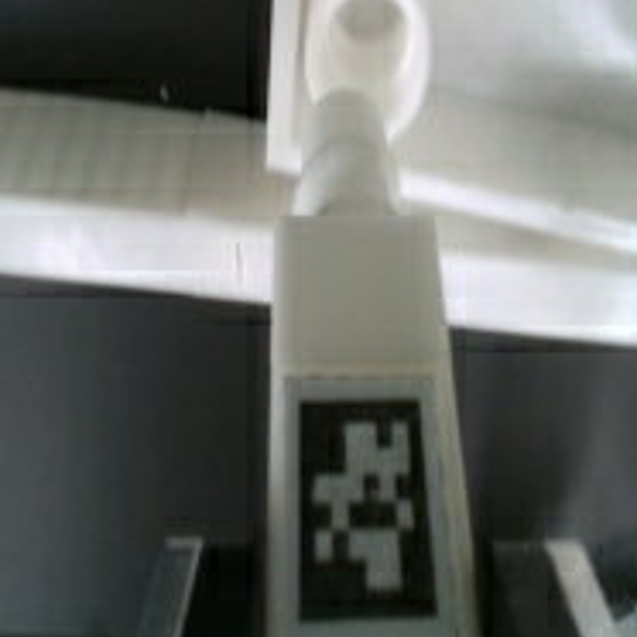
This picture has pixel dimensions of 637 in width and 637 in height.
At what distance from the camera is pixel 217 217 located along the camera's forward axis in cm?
17.0

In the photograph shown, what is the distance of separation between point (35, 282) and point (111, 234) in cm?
8.1

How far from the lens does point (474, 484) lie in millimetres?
286

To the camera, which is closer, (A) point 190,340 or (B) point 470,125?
(B) point 470,125

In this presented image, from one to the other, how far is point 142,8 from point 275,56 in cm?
5.6

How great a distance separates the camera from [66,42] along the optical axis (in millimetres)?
178

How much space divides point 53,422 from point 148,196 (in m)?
0.144

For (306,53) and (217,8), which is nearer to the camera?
(306,53)

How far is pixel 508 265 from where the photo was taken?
6.72 inches

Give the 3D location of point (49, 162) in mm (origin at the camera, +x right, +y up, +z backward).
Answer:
(-85, 28, -175)

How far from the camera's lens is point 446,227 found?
0.168 metres

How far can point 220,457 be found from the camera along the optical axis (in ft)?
0.938

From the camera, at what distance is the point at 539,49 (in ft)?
0.543

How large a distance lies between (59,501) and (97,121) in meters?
0.177

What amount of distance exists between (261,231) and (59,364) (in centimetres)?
13.7

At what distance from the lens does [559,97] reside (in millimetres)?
173

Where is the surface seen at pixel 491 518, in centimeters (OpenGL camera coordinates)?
(9.6, -6.3, -30.1)

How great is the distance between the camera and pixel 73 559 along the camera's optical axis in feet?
1.132

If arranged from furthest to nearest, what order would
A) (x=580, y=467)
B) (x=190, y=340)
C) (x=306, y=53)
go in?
(x=580, y=467) → (x=190, y=340) → (x=306, y=53)

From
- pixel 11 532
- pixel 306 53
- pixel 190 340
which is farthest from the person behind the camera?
pixel 11 532

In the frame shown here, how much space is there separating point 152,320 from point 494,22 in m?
0.157

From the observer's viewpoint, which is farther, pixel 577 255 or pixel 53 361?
pixel 53 361

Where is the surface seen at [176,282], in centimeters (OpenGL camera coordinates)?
(-4.7, 0.7, -18.0)
